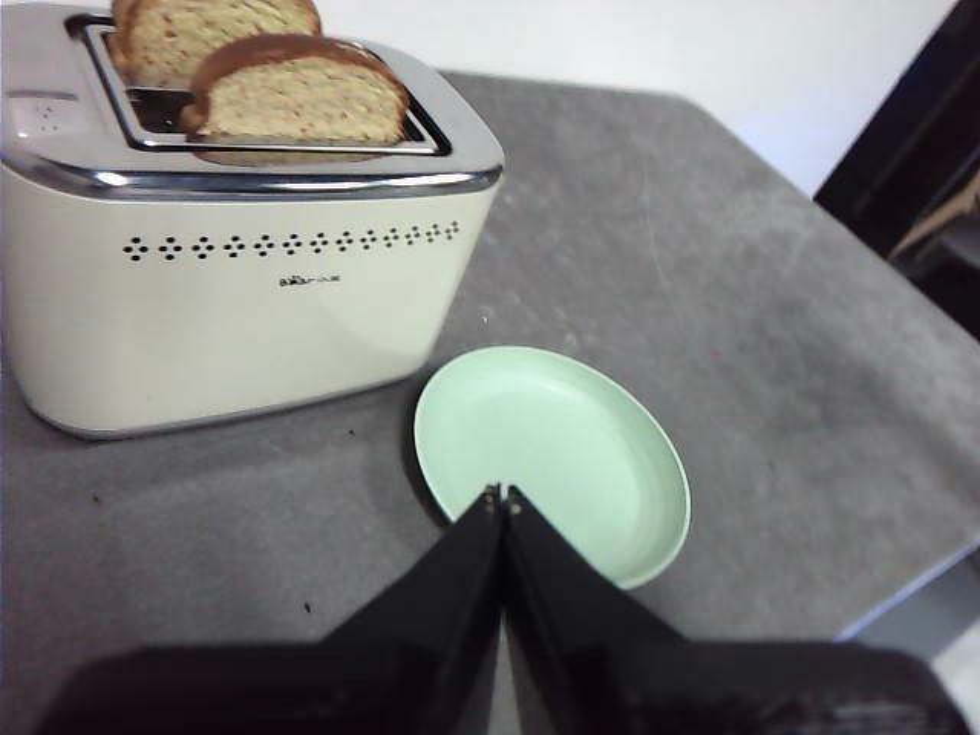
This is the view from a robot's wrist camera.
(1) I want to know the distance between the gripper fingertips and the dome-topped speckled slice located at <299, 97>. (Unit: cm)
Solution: Around 25.6 centimetres to the dome-topped speckled slice located at <299, 97>.
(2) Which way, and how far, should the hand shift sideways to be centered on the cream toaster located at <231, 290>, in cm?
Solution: That's 13.2 centimetres left.
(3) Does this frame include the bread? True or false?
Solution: true
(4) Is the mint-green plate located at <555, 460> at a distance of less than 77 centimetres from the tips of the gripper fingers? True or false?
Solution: true
